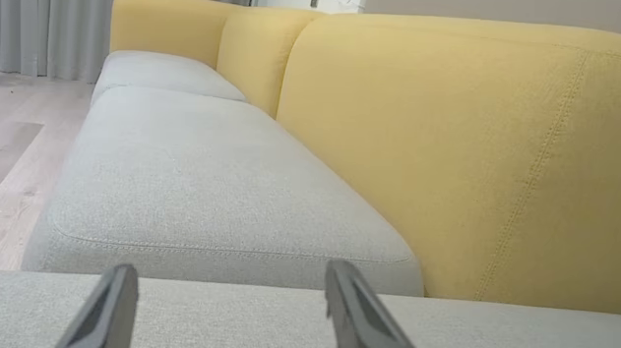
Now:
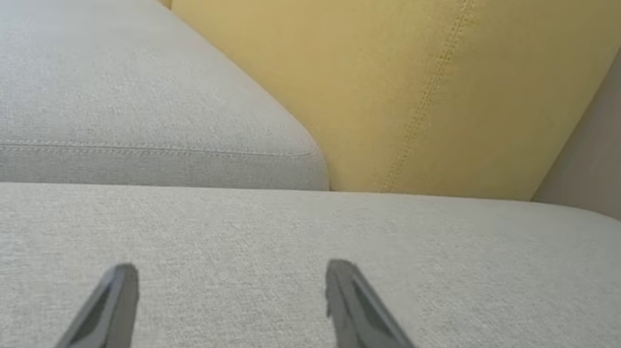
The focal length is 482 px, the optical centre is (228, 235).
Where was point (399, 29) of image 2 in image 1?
[487, 157]
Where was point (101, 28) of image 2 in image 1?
[226, 146]
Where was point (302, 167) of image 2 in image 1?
[399, 272]
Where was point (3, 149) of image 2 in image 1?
[159, 250]
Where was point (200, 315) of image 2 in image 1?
out of view
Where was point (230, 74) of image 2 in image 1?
[334, 185]
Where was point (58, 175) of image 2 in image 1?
[198, 272]
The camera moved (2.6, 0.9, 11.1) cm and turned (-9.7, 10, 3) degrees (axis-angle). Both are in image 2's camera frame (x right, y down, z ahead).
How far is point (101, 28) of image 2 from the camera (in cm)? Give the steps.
Same point in image 1: (226, 146)
Lens distortion: small
Without the rotation = (226, 146) rotated by (9.7, -10, -3) degrees = (131, 58)
Shift in x = 131 - 101 = 30 px
Pixels from centre = 131 - 228 = -97 px
Depth = (focal length × move right - pixels from centre × move ahead) / shift = (482 × 2.6 - (-97) × 11.1) / 30 = (1253.2 - (-1076.7)) / 30 = 2329.9 / 30 = 77.7 cm
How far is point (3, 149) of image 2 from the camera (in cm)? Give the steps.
Same point in image 1: (159, 250)
Lens distortion: small
Without the rotation = (159, 250) rotated by (9.7, -10, -3) degrees = (68, 173)
Shift in x = 68 - 3 = 65 px
Pixels from centre = 68 - 228 = -160 px
Depth = (focal length × move right - pixels from centre × move ahead) / shift = (482 × 2.6 - (-160) × 11.1) / 65 = (1253.2 - (-1776)) / 65 = 3029.2 / 65 = 46.6 cm
